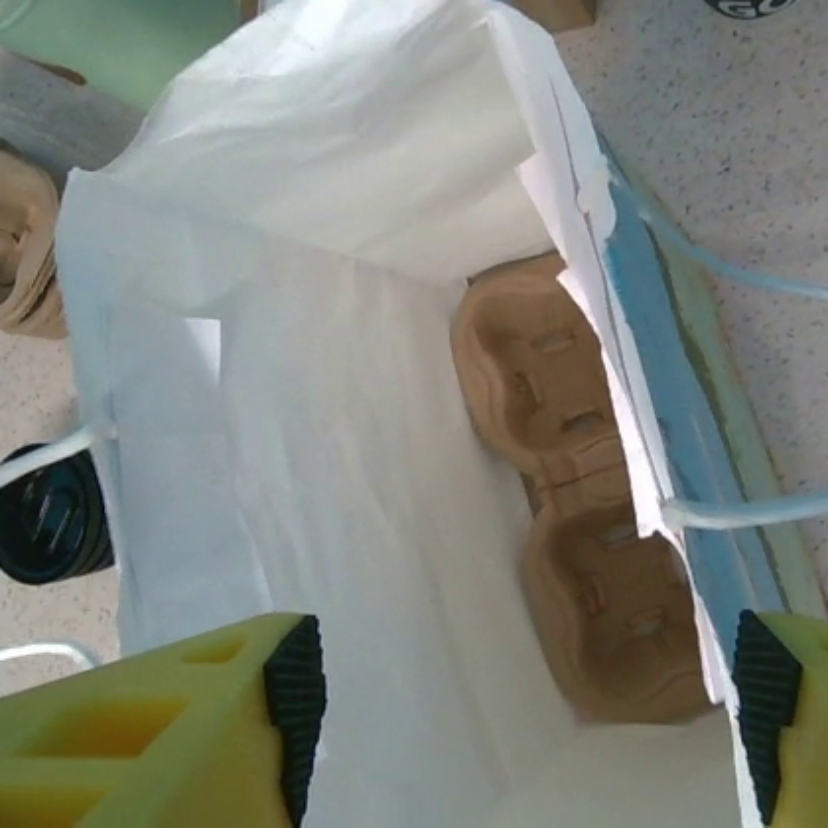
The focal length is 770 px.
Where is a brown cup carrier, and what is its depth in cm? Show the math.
Location: (606, 590)
Edges: (507, 267), (648, 723)
Size in the image = √((648 − 507)² + (723 − 267)²) = 477 px
Physical size ≈ 21.6 cm
Depth = focal length × physical size ÷ size in the image = 770 × 21.6 ÷ 477 = 34.9 cm
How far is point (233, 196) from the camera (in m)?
0.236
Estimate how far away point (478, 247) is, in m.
0.347
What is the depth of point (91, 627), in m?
0.540
